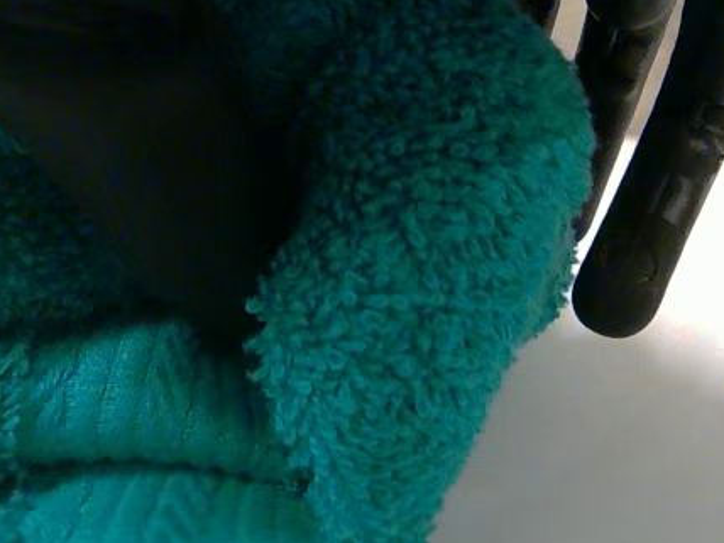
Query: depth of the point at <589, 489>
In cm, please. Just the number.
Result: 29.9
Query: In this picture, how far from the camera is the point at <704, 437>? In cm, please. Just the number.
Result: 30.9
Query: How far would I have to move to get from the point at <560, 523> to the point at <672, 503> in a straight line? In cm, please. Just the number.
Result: 5.3
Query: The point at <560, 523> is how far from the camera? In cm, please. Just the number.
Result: 29.1
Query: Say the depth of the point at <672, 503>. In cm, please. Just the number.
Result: 28.9
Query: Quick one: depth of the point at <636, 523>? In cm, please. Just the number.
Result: 28.6
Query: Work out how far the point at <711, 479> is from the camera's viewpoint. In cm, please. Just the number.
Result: 29.4
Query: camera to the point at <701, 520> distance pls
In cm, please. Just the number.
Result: 28.2
